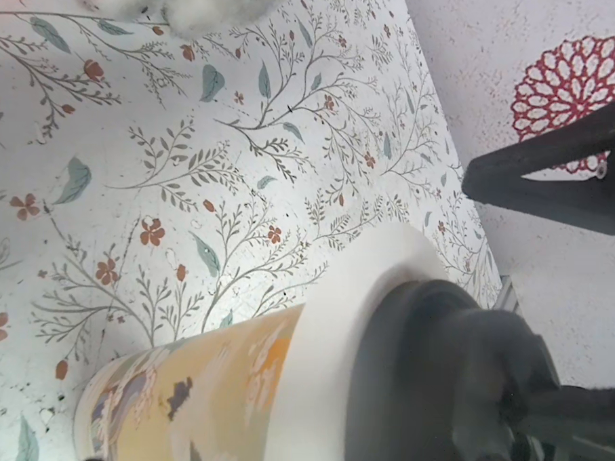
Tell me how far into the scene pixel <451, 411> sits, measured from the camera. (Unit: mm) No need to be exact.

About 97 millimeters from the camera.

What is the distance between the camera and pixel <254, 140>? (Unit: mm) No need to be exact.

That's 362 millimeters.

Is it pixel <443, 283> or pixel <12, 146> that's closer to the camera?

Pixel <443, 283> is in front.

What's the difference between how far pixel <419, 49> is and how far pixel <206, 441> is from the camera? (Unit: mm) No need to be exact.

Something like 541 millimeters.

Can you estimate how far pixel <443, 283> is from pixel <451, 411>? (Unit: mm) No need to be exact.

Straight line: 38 millimeters.

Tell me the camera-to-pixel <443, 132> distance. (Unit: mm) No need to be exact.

That's 680 millimeters.

